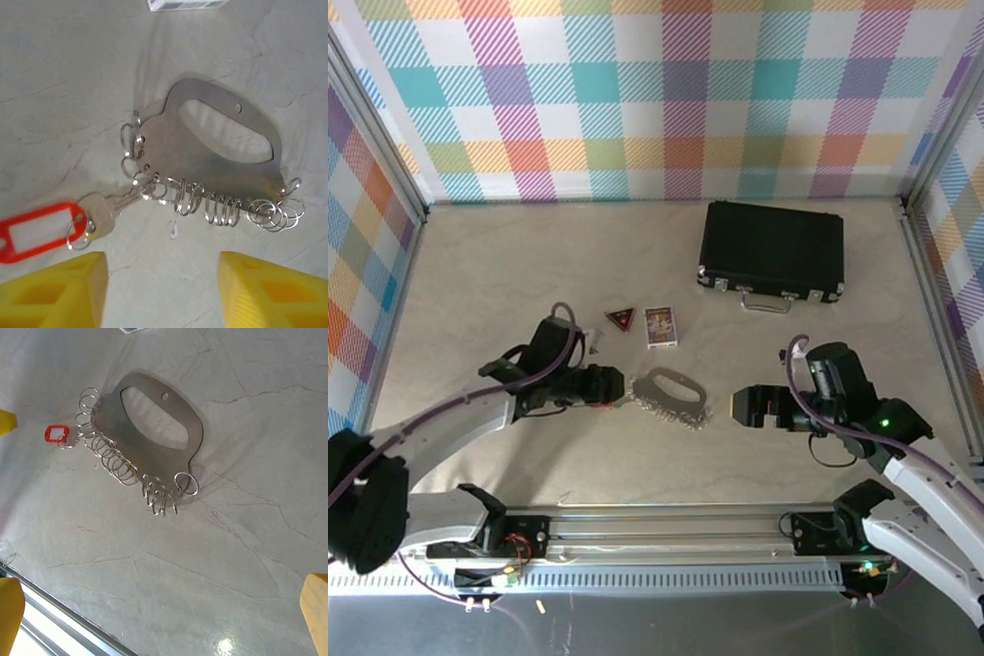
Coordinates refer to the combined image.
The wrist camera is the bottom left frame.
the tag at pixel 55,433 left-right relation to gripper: left
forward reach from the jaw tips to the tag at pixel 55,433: 275 millimetres
